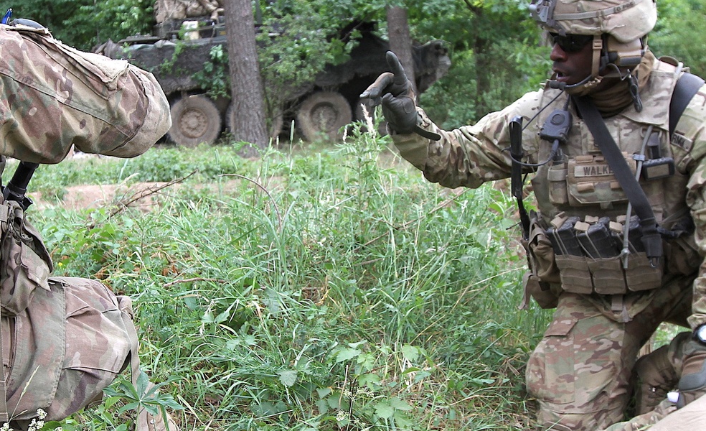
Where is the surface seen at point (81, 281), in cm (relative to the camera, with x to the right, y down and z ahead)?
(-74, 18, 271)

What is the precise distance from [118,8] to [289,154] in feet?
31.9

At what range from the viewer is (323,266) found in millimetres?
3997

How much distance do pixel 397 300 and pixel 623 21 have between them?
1.33 meters

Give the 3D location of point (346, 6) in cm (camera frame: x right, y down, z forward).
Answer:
(-8, -250, 1217)

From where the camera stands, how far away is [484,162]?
4.11 metres

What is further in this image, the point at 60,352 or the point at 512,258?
the point at 512,258

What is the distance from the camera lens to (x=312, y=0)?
39.7 ft

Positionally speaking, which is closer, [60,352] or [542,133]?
[60,352]

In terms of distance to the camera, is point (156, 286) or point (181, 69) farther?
point (181, 69)

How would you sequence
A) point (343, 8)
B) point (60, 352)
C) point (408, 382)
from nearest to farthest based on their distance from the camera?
point (60, 352), point (408, 382), point (343, 8)

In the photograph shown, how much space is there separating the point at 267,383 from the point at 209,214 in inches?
47.0

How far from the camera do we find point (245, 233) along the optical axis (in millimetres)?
4101

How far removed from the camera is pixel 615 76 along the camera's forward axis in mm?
3834

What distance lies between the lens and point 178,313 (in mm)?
3674

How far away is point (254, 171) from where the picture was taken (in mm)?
5486

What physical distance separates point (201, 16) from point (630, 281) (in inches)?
412

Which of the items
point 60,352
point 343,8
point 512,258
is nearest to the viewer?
point 60,352

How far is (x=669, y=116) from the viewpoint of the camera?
12.6ft

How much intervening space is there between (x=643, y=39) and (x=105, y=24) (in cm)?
1366

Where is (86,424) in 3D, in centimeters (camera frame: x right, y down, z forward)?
(-75, 59, 277)

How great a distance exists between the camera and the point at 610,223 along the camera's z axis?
3.88 metres

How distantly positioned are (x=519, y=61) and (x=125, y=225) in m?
6.47
